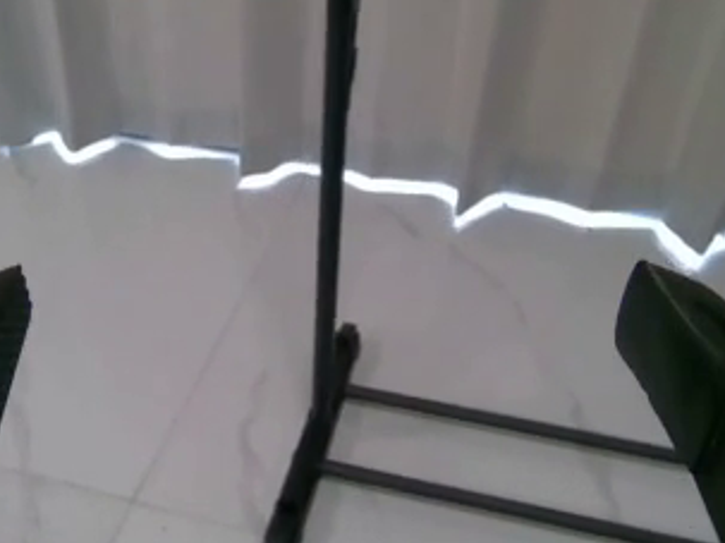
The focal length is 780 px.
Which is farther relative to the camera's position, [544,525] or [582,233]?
[582,233]

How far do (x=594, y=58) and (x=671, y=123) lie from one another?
0.182m

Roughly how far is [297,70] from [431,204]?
0.358 meters

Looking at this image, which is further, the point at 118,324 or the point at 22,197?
the point at 22,197

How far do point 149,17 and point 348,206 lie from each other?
0.522 m

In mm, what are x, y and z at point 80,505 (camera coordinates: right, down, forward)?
(-343, 286, 904)

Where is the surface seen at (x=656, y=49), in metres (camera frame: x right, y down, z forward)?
(0.474, -0.362, 1.363)

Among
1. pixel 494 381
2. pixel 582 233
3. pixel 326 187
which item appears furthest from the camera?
pixel 582 233

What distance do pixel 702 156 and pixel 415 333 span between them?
604 millimetres

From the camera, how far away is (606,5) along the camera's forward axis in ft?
4.400

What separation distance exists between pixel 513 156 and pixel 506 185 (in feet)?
0.186

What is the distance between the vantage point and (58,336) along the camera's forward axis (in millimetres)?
1133

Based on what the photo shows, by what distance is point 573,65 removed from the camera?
140.3 cm

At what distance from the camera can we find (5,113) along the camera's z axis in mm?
1528

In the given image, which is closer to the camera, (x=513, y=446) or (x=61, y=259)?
(x=513, y=446)

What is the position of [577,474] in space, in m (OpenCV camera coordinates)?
(0.271, 0.260, 1.023)

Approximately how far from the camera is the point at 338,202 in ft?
2.597

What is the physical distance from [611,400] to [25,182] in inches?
43.72

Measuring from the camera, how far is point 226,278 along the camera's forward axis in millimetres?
1289

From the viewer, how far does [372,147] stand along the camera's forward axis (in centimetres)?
153.7

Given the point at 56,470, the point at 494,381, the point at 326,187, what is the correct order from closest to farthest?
the point at 326,187 < the point at 56,470 < the point at 494,381

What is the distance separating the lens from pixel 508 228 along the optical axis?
1.488 m

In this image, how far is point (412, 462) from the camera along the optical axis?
3.315 feet
